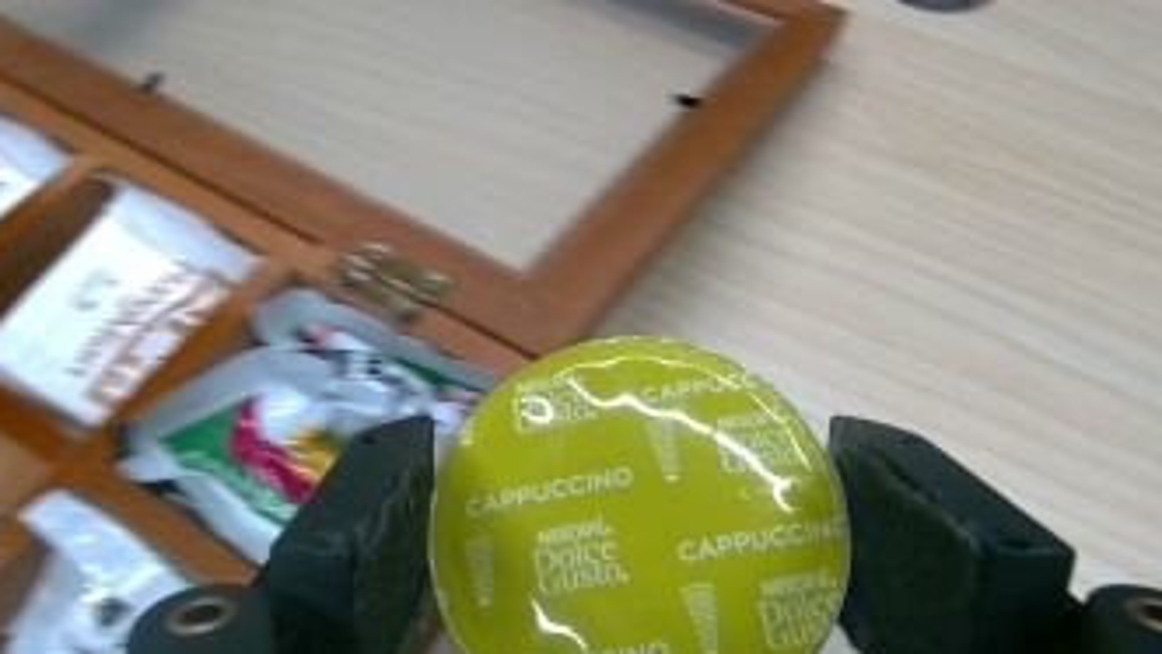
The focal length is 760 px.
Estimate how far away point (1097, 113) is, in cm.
25.9
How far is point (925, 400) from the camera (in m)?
0.209
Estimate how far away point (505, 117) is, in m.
0.263
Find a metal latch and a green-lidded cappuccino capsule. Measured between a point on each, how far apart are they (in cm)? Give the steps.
Metal latch: at (390, 281), depth: about 16.7 cm
Green-lidded cappuccino capsule: at (638, 533), depth: about 8.7 cm
Gap in the image plane: about 6.4 cm
Depth gap = 16.7 - 8.7 = 8.0 cm
Straight-line distance = sqrt(gap in the image plane^2 + depth gap^2) = sqrt(6.4^2 + 8.0^2) = 10.2 cm
